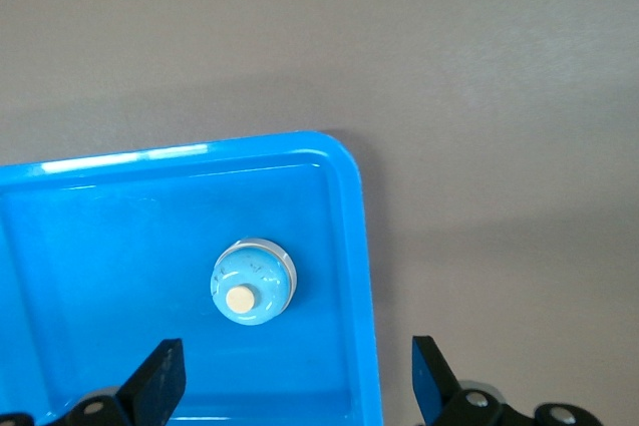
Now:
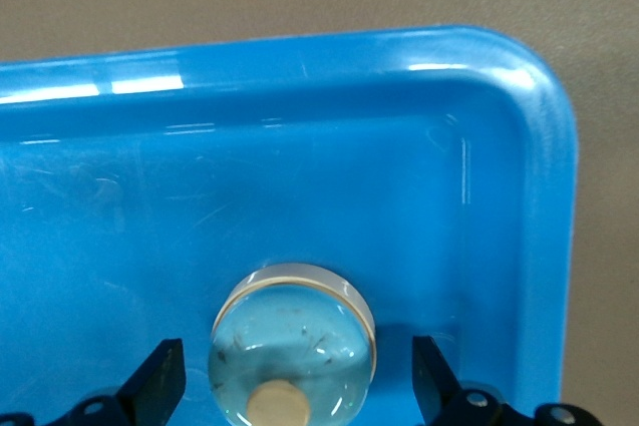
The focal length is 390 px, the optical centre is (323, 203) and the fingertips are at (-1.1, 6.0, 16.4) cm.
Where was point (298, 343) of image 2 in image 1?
[248, 270]
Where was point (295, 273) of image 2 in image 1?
[251, 241]
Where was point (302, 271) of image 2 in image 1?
[255, 241]
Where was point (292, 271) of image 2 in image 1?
[250, 241]
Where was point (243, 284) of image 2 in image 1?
[227, 249]
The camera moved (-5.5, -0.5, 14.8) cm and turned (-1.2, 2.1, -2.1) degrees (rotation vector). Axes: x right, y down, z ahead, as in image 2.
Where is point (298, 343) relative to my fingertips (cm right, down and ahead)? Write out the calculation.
Match in image 1: (248, 270)
Lens distortion: small
Without the rotation = (248, 270) rotated by (1.2, -2.1, 2.1) degrees = (231, 259)
Shift in y = 259 - 343 = -84 px
Pixels from centre = 259 - 203 = 56 px
Depth = (focal length * move down - pixels from centre * move ahead) / shift = (390 * (-0.5) - 56 * 14.8) / (-84) = (-195 - 828.8) / (-84) = -1023.8 / (-84) = 12.2 cm
Right of the camera = (x - centre x) * depth / focal length = (298 - 323) * 12.2 / 390 = -0.8 cm
Down from the camera = (y - centre y) * depth / focal length = (343 - 203) * 12.2 / 390 = 4.4 cm
Offset = (right, down, depth) - fingertips = (-0.8, 4.4, 12.2) - (-1.1, 6.0, 16.4) = (0.3, -1.6, -4.2) cm
Would closing now pinch that exact spot? no
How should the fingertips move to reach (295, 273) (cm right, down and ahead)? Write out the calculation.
Match in image 1: (251, 241)
Lens distortion: small
Without the rotation = (251, 241) rotated by (1.2, -2.1, 2.1) degrees = (235, 230)
Shift in x = 235 - 295 = -60 px
Pixels from centre = 235 - 323 = -88 px
Depth = (focal length * move right - pixels from centre * move ahead) / shift = (390 * (-5.5) - (-88) * 14.8) / (-60) = (-2145 - (-1302.4)) / (-60) = -842.6 / (-60) = 14.0 cm
Right of the camera = (x - centre x) * depth / focal length = (295 - 323) * 14.0 / 390 = -1.0 cm
Down from the camera = (y - centre y) * depth / focal length = (273 - 203) * 14.0 / 390 = 2.5 cm
Offset = (right, down, depth) - fingertips = (-1.0, 2.5, 14.0) - (-1.1, 6.0, 16.4) = (0.1, -3.5, -2.4) cm
Would closing now pinch that exact spot? no
